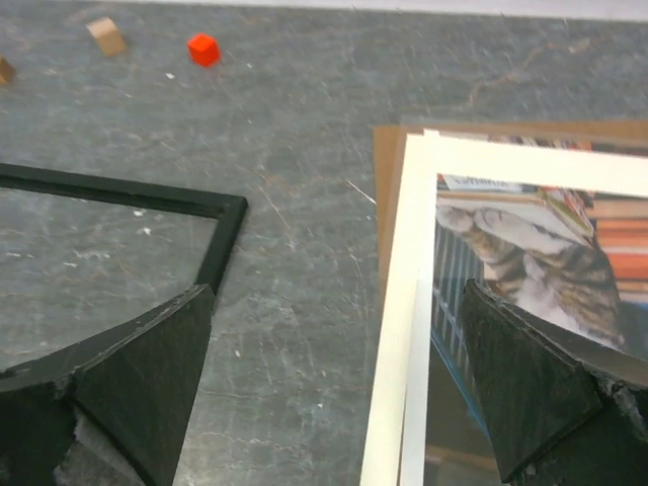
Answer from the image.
<question>hey which is further back, the spot at pixel column 384, row 190 or the spot at pixel column 361, row 393
Format: JSON</question>
<answer>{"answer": "spot at pixel column 384, row 190"}</answer>
<question>hey which is further back, the spot at pixel column 172, row 336 or the spot at pixel column 597, row 44
Format: JSON</question>
<answer>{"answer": "spot at pixel column 597, row 44"}</answer>
<question>hey which is further back, the spot at pixel column 78, row 435 or the spot at pixel column 133, row 162
Format: JSON</question>
<answer>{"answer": "spot at pixel column 133, row 162"}</answer>
<question>what is distance of the spot at pixel column 420, row 206 to the camera
Use centimeters. Format: JSON</question>
<answer>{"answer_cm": 41.5}</answer>
<question>Determine the distance from the spot at pixel column 78, row 435 to the spot at pixel column 172, row 336. Use centimeters. Format: JSON</question>
<answer>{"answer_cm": 4.0}</answer>
